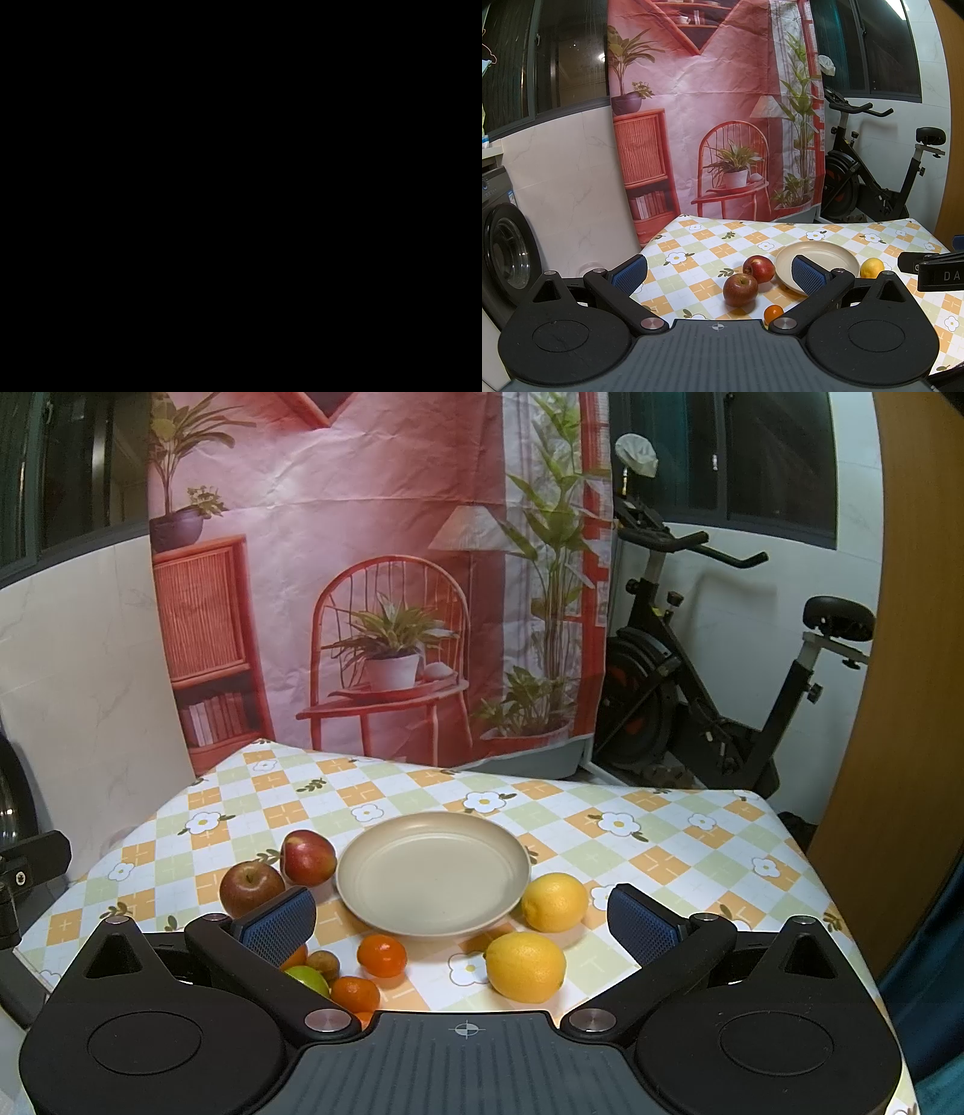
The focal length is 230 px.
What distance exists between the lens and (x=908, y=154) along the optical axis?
3.623ft

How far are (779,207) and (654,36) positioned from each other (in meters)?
1.143

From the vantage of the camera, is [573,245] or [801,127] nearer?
[573,245]

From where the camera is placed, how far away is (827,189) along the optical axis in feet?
5.053

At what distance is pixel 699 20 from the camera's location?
2.603 ft

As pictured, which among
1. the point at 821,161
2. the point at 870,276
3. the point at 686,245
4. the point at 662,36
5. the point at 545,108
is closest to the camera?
the point at 870,276

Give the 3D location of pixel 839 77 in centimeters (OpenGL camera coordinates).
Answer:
(108.5, 113.4, -157.5)

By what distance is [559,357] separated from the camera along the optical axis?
0.036 m

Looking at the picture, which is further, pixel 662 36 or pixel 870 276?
pixel 662 36

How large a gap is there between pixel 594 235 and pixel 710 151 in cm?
80.9

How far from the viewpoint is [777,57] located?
3.384 ft

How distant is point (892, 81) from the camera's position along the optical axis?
1.119 meters

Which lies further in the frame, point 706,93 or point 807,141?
point 807,141

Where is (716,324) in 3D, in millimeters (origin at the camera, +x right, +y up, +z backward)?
(-1, -36, -61)

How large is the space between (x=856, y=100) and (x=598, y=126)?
1776 mm

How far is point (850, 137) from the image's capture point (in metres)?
1.300

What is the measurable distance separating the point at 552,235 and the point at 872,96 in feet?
7.850

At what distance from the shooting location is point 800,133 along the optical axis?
125.8 centimetres

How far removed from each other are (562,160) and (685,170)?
2.225ft

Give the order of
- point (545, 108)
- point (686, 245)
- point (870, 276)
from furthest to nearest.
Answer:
1. point (545, 108)
2. point (686, 245)
3. point (870, 276)

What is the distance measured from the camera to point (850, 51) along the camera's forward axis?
1.373 metres

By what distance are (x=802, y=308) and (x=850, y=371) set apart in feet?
0.107

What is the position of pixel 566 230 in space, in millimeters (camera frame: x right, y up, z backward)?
(-861, -146, -1067)
